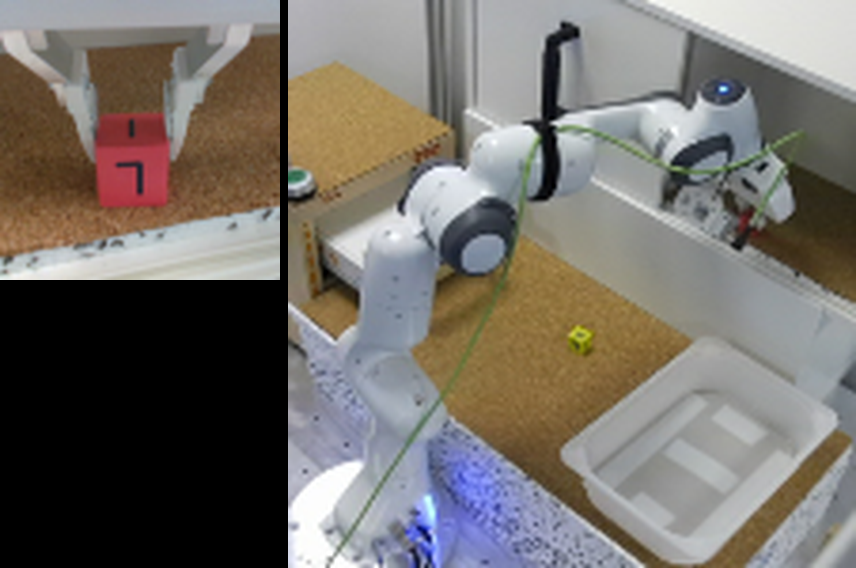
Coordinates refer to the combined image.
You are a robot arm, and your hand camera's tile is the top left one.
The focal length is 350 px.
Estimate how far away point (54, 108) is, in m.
0.267
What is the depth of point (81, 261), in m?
0.161
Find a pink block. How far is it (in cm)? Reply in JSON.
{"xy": [134, 158], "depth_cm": 16.8}
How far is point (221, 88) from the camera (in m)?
0.300
